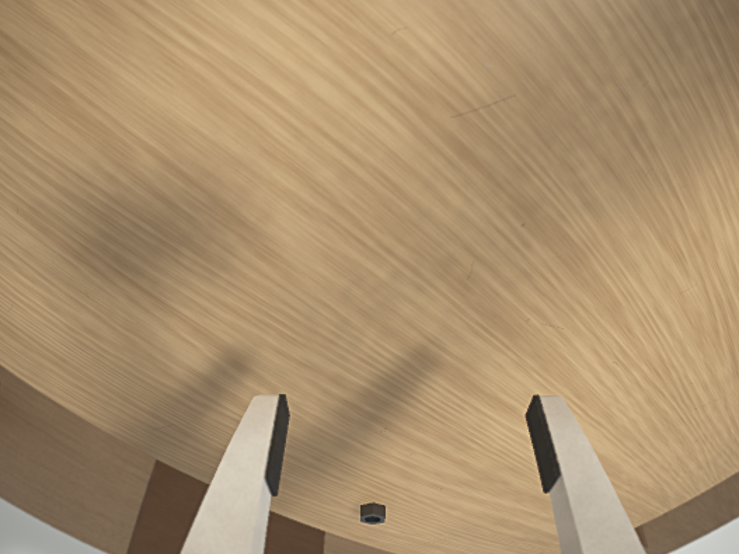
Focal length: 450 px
The estimated distance from the nut at [370, 511] to the point at [721, 27] is 11.8 in.
Measured point to point, the point at [738, 253] and the point at [73, 470] are 113.4 in apart.
Taking depth into account, the point at [2, 77] and the point at [276, 384] are 6.7 in apart.
